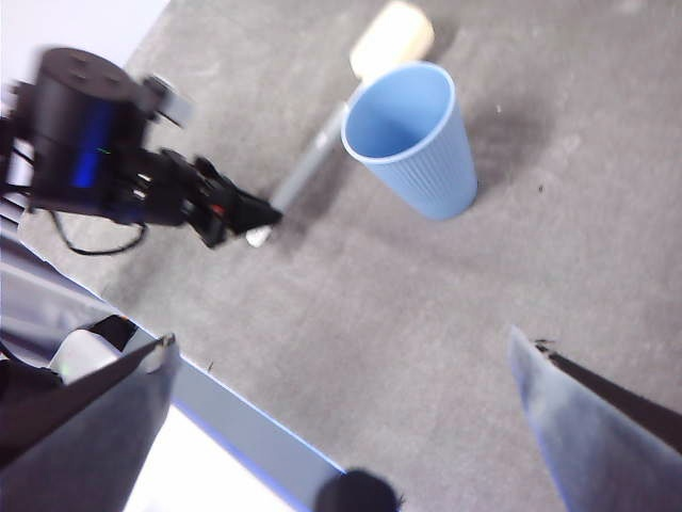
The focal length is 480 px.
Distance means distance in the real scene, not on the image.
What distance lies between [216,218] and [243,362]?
0.133 metres

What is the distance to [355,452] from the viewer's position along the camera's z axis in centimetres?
35.4

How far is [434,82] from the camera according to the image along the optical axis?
334 millimetres

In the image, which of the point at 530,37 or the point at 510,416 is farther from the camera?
the point at 530,37

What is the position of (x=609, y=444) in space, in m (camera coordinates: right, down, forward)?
(0.049, 0.036, 0.092)

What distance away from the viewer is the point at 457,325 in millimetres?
355

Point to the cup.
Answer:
(416,144)

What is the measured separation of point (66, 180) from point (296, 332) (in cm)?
21.1

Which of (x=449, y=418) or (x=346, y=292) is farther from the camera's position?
(x=346, y=292)

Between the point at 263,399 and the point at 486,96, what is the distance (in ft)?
1.080

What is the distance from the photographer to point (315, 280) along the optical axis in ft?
1.436

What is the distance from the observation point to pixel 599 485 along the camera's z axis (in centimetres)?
9.5

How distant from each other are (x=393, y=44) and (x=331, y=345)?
29.3cm

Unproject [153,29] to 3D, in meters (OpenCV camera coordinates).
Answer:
(-0.339, -0.390, 0.837)

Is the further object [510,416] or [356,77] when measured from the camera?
[356,77]

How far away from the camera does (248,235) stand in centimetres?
49.8

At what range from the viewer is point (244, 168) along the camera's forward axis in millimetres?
554

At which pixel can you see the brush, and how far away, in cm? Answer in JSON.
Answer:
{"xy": [311, 164], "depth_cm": 49.0}

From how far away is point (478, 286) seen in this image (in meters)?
0.359
